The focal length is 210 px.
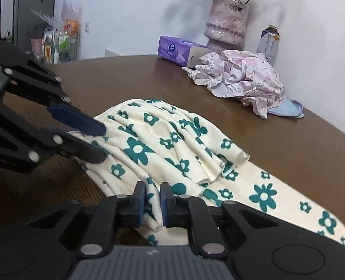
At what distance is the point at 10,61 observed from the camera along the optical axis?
0.426ft

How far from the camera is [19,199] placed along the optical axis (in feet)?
0.452

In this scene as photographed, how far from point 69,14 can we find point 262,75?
6.658ft

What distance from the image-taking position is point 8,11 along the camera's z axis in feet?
6.573

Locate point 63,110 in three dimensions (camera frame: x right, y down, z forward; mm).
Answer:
(-86, -23, 149)

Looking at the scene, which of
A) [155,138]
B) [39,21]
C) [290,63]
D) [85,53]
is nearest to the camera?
[155,138]

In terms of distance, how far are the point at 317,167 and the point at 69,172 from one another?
34.9cm

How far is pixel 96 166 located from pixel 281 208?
0.586 feet

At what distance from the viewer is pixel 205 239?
0.065 meters

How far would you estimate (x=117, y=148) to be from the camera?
177 mm

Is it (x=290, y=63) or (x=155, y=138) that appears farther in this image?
(x=290, y=63)

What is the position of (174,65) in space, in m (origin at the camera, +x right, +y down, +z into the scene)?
(0.008, -0.209, 0.565)

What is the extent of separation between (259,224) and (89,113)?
257 mm

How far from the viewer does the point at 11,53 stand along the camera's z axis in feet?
0.442

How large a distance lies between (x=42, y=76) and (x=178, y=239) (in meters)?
0.174

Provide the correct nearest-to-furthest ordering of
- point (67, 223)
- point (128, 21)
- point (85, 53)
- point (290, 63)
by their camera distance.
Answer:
point (67, 223) → point (290, 63) → point (128, 21) → point (85, 53)

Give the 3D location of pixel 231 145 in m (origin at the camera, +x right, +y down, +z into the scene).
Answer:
(0.058, 0.005, 0.198)

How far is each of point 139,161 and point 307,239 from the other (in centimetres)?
13.9

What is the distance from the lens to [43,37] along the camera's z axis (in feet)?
4.861

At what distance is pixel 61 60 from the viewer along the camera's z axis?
1587 millimetres

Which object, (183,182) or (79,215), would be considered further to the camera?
(183,182)

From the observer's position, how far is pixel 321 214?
0.548 ft
